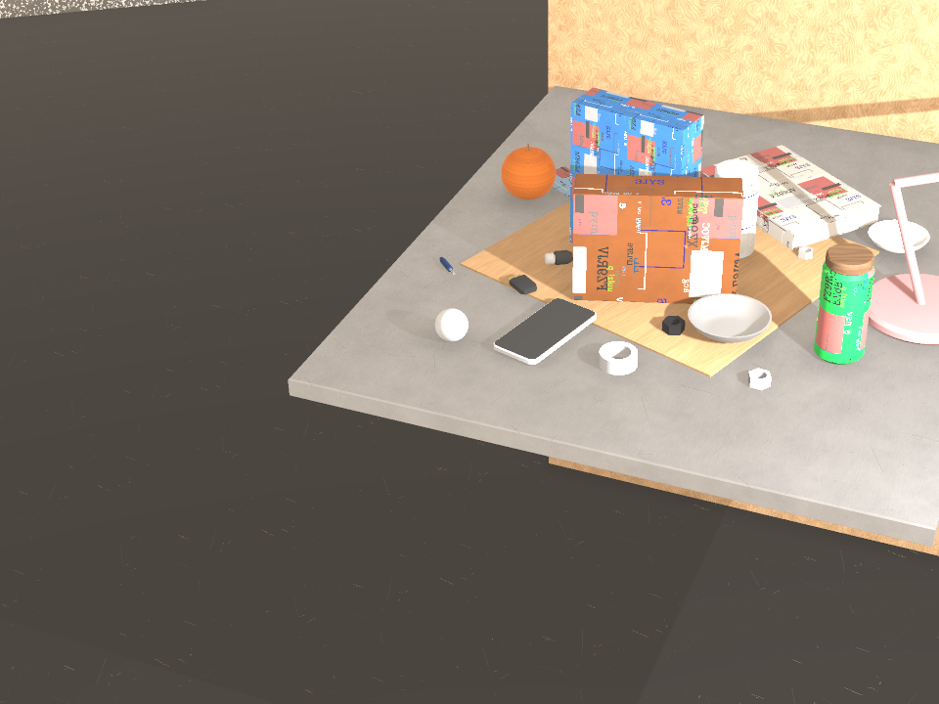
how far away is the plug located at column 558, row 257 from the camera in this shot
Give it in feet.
7.2 feet
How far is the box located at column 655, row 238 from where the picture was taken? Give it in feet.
6.8 feet
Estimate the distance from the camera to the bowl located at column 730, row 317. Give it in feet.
6.8 feet
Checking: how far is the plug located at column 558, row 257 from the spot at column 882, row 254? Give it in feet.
1.5 feet
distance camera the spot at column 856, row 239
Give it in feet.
7.4 feet
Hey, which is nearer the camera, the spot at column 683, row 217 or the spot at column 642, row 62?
The spot at column 683, row 217
